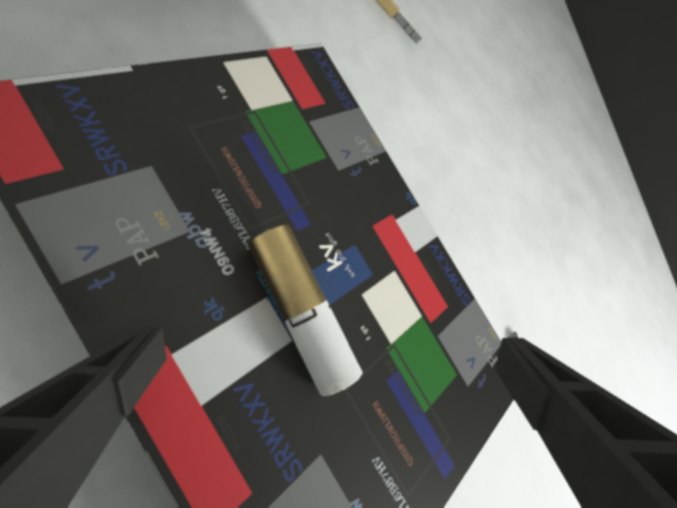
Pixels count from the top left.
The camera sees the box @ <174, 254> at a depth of 5 inches.
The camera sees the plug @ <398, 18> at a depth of 12 inches.
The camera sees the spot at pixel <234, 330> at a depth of 5 inches.
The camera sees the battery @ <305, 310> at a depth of 5 inches.
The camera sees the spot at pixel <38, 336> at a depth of 5 inches.
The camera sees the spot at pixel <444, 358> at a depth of 7 inches.
